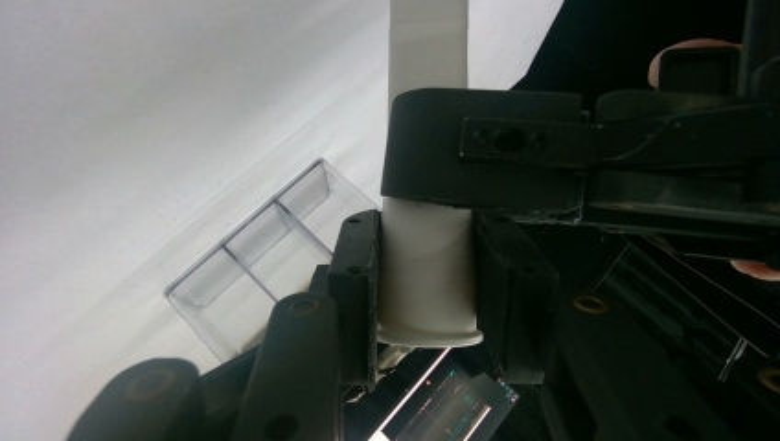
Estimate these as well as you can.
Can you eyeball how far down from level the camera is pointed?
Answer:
13 degrees
